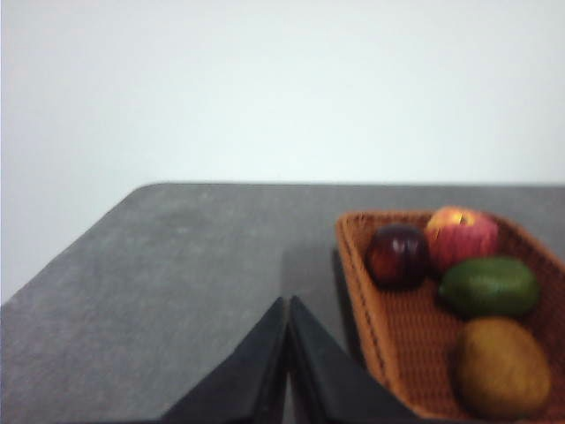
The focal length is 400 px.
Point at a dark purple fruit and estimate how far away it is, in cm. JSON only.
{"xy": [396, 254], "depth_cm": 38.2}
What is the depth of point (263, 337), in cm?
9.5
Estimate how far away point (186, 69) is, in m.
0.673
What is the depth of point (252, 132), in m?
0.718
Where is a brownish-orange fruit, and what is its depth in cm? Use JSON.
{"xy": [502, 367], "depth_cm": 25.4}
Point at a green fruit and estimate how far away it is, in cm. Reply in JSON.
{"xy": [490, 284], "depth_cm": 33.9}
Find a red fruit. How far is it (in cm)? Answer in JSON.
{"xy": [461, 235], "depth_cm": 38.6}
